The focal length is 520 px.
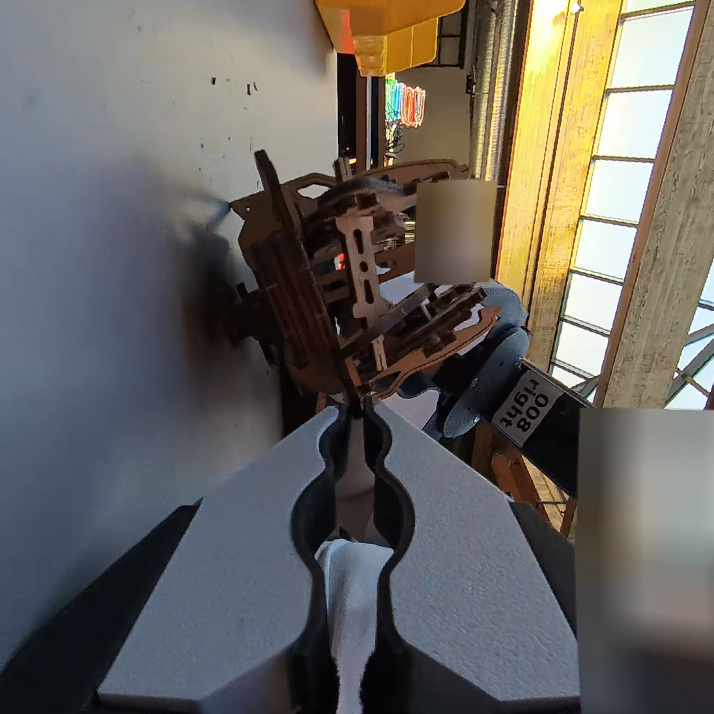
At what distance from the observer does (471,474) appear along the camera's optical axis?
0.100 metres

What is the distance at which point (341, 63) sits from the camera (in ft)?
5.461

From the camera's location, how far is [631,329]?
466.4 centimetres

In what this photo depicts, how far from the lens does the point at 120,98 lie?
0.109 meters

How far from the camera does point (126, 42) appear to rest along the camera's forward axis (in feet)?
0.368

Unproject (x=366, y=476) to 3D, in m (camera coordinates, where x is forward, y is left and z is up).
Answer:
(0.314, -0.007, -0.076)

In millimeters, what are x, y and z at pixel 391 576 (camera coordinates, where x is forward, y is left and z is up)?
(76, -6, -34)

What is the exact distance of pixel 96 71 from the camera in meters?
0.100

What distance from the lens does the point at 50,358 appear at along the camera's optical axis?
7.9 centimetres

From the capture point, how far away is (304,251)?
139 millimetres

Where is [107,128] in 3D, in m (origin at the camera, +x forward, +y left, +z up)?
(0.103, 0.044, 0.039)

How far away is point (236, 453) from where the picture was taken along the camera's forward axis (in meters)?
0.183
